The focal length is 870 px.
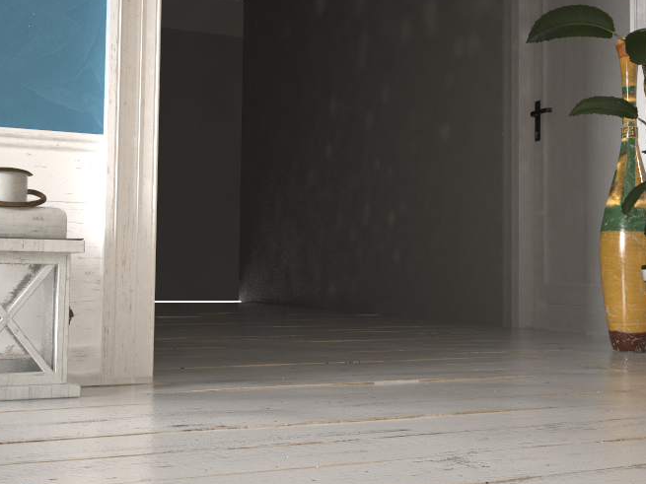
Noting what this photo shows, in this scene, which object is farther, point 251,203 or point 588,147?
point 251,203

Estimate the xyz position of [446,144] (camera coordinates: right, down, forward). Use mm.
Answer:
(723, -572, 5093)

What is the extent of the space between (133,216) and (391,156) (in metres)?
3.70

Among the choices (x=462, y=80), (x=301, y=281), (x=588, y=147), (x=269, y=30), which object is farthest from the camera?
(x=269, y=30)

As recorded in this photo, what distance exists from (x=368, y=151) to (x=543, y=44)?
5.96 feet

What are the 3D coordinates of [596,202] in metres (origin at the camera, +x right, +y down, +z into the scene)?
(1.29, -0.19, 4.09)

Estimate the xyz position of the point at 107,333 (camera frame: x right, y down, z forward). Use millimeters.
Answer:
(-519, 220, 2112)

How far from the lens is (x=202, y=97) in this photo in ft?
27.9

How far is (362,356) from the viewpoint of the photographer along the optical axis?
277cm

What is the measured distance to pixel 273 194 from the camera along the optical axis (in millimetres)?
7734

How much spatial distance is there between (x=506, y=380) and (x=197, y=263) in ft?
21.2

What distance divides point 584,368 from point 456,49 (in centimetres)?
294

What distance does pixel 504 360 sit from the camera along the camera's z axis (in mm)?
2689

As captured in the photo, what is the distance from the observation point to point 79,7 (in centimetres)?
216

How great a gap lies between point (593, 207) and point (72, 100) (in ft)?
8.97

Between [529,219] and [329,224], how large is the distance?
7.57ft

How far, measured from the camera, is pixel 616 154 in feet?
13.0

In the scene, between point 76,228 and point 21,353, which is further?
point 76,228

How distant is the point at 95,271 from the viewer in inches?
84.9

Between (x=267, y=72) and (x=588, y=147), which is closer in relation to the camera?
(x=588, y=147)

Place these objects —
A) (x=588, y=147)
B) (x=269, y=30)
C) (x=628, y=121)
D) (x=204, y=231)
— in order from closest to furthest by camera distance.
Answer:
(x=628, y=121) < (x=588, y=147) < (x=269, y=30) < (x=204, y=231)

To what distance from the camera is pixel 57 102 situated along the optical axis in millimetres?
2136

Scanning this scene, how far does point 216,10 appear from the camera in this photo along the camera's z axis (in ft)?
28.2
